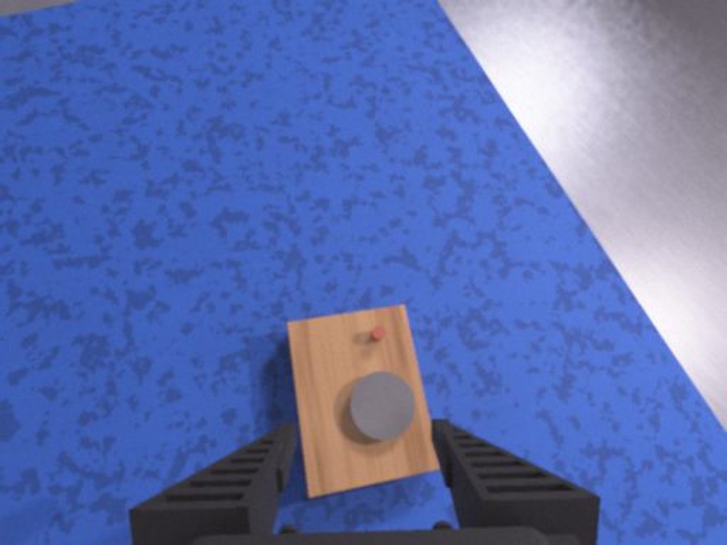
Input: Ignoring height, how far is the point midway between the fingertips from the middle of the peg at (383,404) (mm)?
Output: 21
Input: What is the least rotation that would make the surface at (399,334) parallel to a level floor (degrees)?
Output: 0
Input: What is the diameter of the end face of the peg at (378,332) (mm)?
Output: 7
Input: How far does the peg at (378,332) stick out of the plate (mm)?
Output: 9
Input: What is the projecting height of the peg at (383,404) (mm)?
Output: 7
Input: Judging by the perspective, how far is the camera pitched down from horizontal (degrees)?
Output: 69
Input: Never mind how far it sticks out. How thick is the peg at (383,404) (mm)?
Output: 35
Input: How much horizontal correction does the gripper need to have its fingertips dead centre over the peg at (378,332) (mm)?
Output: 53
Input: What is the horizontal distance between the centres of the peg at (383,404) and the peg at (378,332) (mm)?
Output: 38
